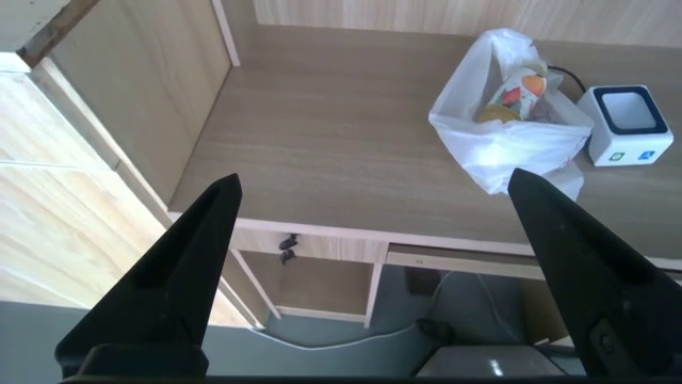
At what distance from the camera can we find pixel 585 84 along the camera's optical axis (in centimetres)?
64.0

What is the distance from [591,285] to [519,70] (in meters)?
0.580

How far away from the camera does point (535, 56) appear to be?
1.989ft

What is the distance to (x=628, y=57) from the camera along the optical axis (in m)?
0.682

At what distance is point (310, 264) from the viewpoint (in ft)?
3.516

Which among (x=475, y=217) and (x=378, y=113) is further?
(x=378, y=113)

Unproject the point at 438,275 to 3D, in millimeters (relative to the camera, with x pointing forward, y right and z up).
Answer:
(1178, 326, -258)

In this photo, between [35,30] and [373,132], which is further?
[373,132]

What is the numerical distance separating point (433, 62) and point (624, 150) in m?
0.347

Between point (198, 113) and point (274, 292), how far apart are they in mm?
570

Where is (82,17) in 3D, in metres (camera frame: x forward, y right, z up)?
(0.317, -0.237, 0.166)

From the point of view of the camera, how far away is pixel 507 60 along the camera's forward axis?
0.600 meters

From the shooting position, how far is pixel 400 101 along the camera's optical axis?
2.002ft

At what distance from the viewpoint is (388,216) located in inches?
19.03

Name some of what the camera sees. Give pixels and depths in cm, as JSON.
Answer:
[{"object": "bag", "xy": [512, 139], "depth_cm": 40.5}]

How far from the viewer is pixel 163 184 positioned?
18.59 inches

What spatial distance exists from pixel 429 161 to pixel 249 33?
0.445m

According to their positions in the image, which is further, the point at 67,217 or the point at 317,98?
the point at 317,98
